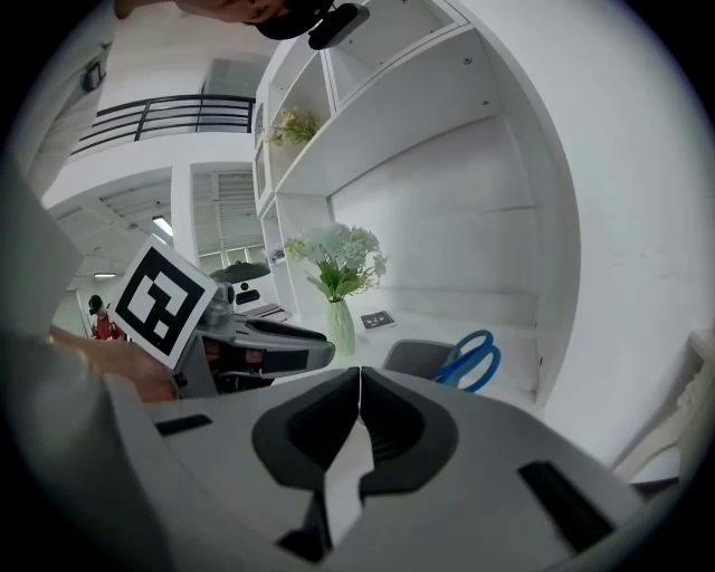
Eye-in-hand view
**what depth is pixel (219, 169) at
Options: 873 millimetres | 1466 millimetres | 520 millimetres**
1466 millimetres

**What's the camera's distance to pixel (375, 295)?
Options: 1347 millimetres | 302 millimetres | 638 millimetres**
638 millimetres

**Need the camera-distance difference: pixel (240, 184) minus pixel (308, 178).
Options: 390 millimetres | 1756 millimetres | 3727 millimetres | 827 millimetres**
1756 millimetres

**Depth estimate for pixel (259, 242), please.
Options: 4387 millimetres | 8165 millimetres**
4387 millimetres

**Tell me the distance from the viewpoint to pixel (321, 388).
Options: 36 millimetres | 325 millimetres | 75 millimetres | 157 millimetres**
75 millimetres

